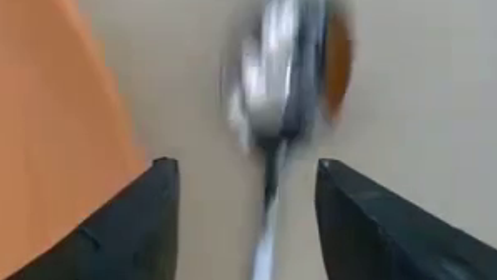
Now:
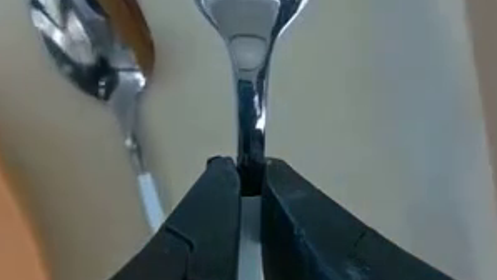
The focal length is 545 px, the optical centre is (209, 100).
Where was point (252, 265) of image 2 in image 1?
on the gripper
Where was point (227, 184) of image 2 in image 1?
on the gripper
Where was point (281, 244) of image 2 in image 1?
on the gripper
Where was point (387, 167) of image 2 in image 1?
out of view
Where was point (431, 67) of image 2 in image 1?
out of view
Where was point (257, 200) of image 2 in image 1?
on the gripper
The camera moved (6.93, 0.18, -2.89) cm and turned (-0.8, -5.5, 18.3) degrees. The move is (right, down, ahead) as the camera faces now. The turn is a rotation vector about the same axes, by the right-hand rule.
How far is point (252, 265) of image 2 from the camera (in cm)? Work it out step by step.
Same point in image 1: it moves with the camera, so can't triangulate
Depth ≈ 9.9 cm
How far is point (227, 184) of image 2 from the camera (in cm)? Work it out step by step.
Same point in image 1: it moves with the camera, so can't triangulate
Depth ≈ 9.2 cm
